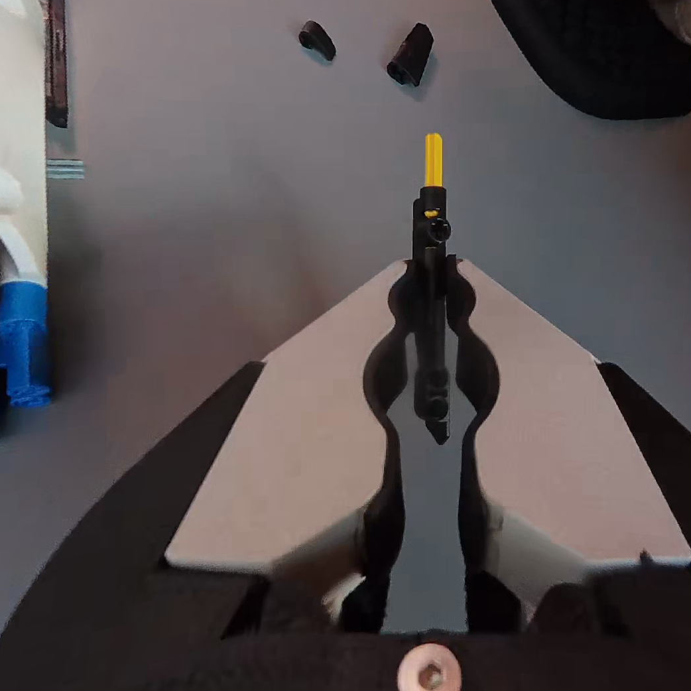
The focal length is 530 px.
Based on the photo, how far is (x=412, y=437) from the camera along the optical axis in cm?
16.6

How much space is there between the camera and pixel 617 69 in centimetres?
27.4

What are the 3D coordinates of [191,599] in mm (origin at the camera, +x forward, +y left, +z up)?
(66, 16, -28)

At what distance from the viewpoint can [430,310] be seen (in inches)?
5.44

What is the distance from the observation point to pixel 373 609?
144 mm

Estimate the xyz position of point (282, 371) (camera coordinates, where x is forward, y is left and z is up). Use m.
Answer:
(0.098, 0.010, -0.004)

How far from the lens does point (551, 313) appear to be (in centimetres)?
21.0

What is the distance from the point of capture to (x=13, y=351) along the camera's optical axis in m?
0.118

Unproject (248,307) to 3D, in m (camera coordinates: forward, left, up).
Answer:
(0.163, 0.026, 0.012)

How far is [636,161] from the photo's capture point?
11.15 inches

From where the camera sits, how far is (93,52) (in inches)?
6.91

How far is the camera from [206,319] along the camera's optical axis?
0.516 ft
